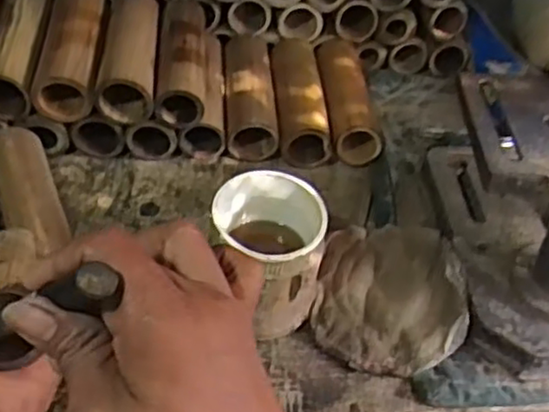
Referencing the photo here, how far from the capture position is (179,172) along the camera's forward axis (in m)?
0.76

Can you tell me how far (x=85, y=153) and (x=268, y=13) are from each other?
0.28m

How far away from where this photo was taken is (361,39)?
88.4 cm

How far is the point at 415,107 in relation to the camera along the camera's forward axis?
34.27 inches

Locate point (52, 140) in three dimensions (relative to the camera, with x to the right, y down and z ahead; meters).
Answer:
(-0.233, -0.068, 0.742)

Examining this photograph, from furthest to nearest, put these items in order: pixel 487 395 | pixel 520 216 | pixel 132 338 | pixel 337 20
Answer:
pixel 337 20 > pixel 520 216 > pixel 487 395 > pixel 132 338

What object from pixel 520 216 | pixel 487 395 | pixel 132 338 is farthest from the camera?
pixel 520 216

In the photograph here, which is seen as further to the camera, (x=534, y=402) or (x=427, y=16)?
(x=427, y=16)

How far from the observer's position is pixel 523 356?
570mm

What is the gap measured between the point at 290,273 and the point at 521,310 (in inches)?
8.45

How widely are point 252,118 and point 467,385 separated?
0.36 m

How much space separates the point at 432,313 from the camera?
625 mm

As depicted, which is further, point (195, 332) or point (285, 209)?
point (285, 209)

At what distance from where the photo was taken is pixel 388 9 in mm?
859

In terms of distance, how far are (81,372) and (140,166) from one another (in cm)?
53.2

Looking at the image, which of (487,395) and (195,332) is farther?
(487,395)

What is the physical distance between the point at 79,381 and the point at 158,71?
54.3 centimetres

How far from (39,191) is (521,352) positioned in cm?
46.1

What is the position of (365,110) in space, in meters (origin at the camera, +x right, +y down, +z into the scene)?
(0.102, -0.105, 0.776)

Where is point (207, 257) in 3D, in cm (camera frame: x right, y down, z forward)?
(-2.8, 2.2, 29.2)

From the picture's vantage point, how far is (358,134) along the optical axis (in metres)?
0.79

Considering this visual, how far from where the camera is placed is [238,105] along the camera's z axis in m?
0.78

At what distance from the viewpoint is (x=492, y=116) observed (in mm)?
645
